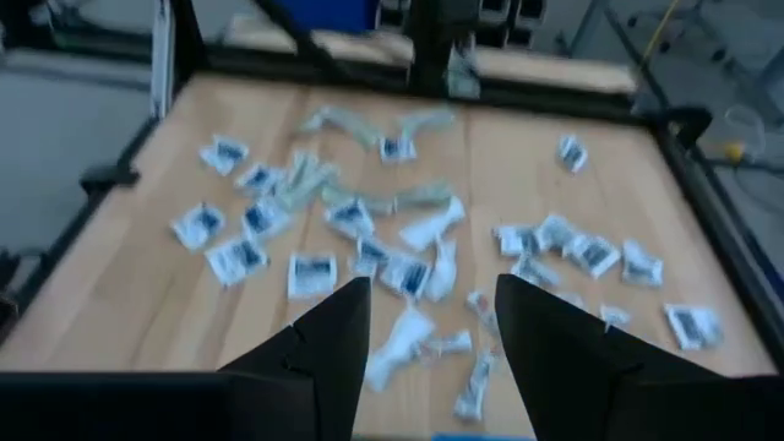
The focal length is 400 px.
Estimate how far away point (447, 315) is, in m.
0.393
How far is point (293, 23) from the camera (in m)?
0.548
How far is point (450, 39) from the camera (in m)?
0.543
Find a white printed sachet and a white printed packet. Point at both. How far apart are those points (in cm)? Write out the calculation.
White printed sachet: pixel (311, 267), depth ≈ 41.2 cm
White printed packet: pixel (197, 227), depth ≈ 43.2 cm
Difference across the image ≈ 13.6 cm
Depth difference = 43.2 − 41.2 = 2.0 cm
Total distance = √(difference across the image² + depth difference²) = √(13.6² + 2.0²) = 13.7 cm
